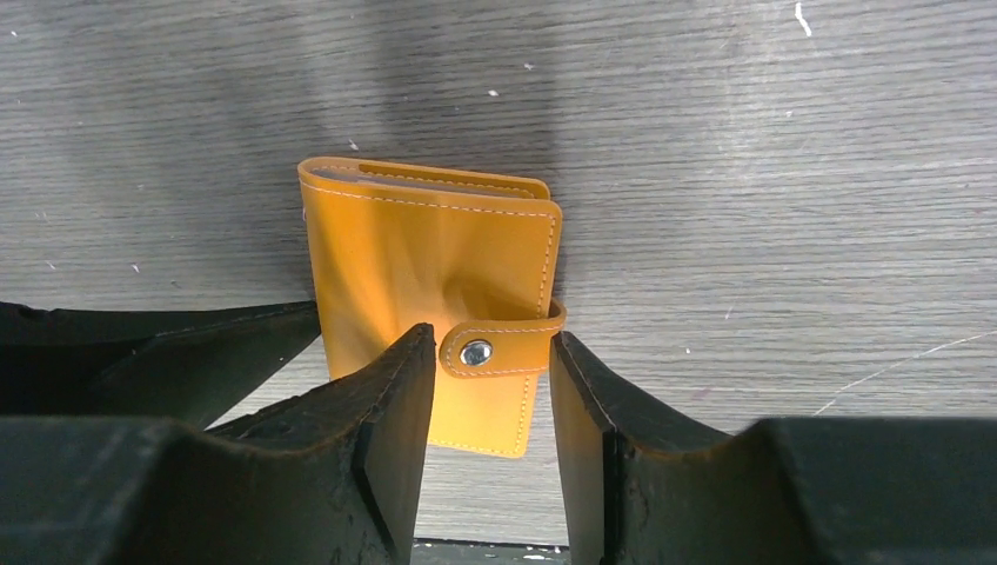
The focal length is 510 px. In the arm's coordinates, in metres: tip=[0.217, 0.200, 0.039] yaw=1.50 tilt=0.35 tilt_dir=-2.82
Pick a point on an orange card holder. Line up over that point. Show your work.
Orange card holder: pixel (434, 240)
Where the gripper would land: (492, 337)
Offset right in the picture: about -0.018 m
Offset up in the picture: about 0.028 m
Picture right, in the arm's axes = (cos(yaw), sin(yaw)) = (cos(1.50), sin(1.50)) = (0.071, 0.997)
Picture up, in the arm's axes = (-sin(yaw), cos(yaw)) = (-0.997, 0.071)
Move = offset right * picture right + offset up * picture up = -0.018 * (0.071, 0.997) + 0.028 * (-0.997, 0.071) = (-0.029, -0.016) m
Target = tip + move = (0.217, 0.200) + (-0.029, -0.016) = (0.188, 0.184) m
Distance to move = sqrt((-0.029)^2 + (-0.016)^2) = 0.033 m
Lined up before moving (within 0.02 m)? 0.033 >= 0.02, so no
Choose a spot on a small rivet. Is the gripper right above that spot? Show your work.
Small rivet: pixel (475, 353)
Where the gripper would land: (492, 337)
Offset right in the picture: about -0.005 m
Offset up in the picture: about -0.004 m
Picture right, in the arm's axes = (cos(yaw), sin(yaw)) = (cos(1.50), sin(1.50)) = (0.071, 0.997)
Picture up, in the arm's axes = (-sin(yaw), cos(yaw)) = (-0.997, 0.071)
Move = offset right * picture right + offset up * picture up = -0.005 * (0.071, 0.997) + (-0.004) * (-0.997, 0.071) = (0.004, -0.005) m
Target = tip + move = (0.217, 0.200) + (0.004, -0.005) = (0.221, 0.195) m
Distance to move = sqrt(0.004^2 + (-0.005)^2) = 0.006 m
Lined up (within 0.02 m)? 0.006 < 0.02, so yes
